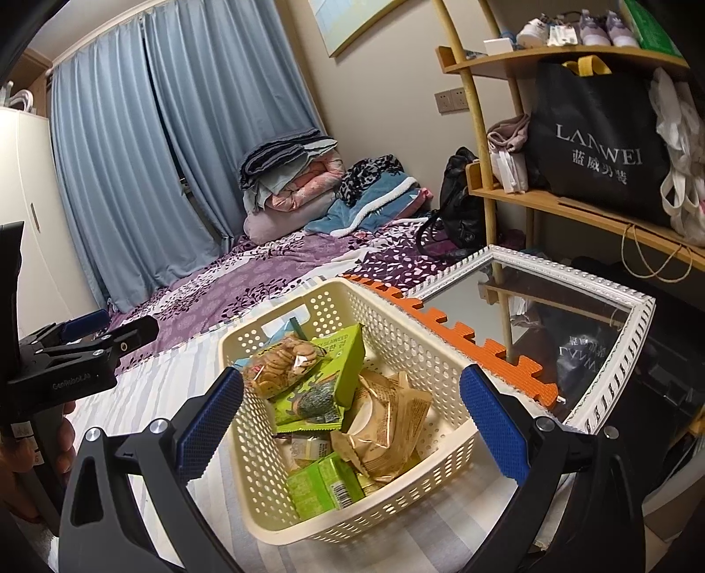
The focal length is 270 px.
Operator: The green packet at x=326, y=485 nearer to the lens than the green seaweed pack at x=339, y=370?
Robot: yep
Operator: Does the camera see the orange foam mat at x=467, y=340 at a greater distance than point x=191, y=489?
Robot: yep
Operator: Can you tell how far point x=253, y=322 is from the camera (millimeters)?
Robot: 347mm
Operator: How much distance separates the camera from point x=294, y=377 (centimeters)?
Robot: 27.9cm
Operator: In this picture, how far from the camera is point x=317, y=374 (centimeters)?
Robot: 28.6cm
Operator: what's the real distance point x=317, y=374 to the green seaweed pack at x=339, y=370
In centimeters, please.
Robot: 4.0cm
